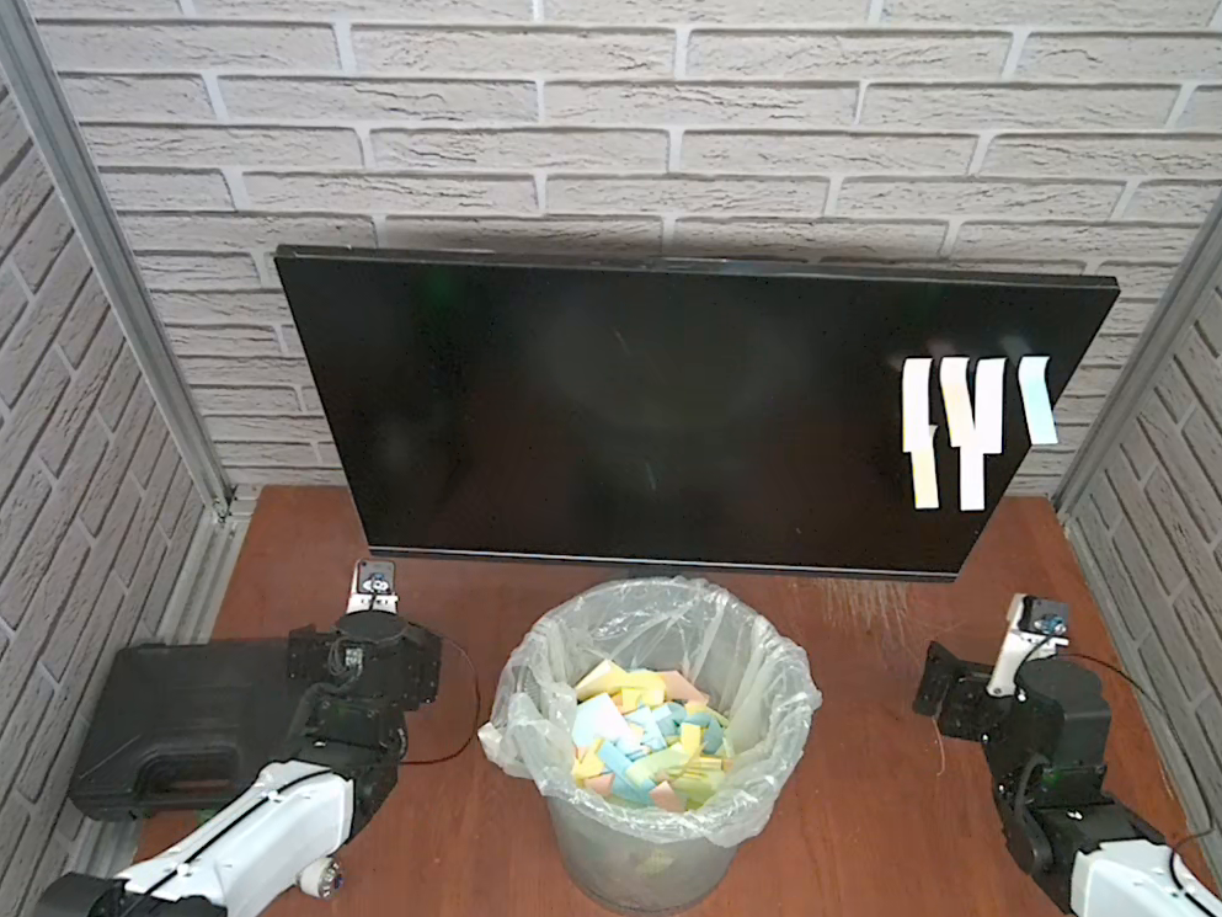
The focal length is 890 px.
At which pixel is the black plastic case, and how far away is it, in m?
(171, 715), 0.932 m
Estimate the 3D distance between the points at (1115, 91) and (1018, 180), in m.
0.106
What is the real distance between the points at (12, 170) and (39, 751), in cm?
55.2
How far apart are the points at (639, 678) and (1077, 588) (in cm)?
63.8
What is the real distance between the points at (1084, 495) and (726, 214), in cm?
65.7
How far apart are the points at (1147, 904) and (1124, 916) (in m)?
0.023
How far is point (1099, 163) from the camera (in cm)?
91.5
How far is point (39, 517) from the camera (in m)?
0.872
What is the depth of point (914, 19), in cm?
80.9
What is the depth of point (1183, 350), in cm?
103.5
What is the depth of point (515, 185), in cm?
93.2
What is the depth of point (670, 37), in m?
0.819
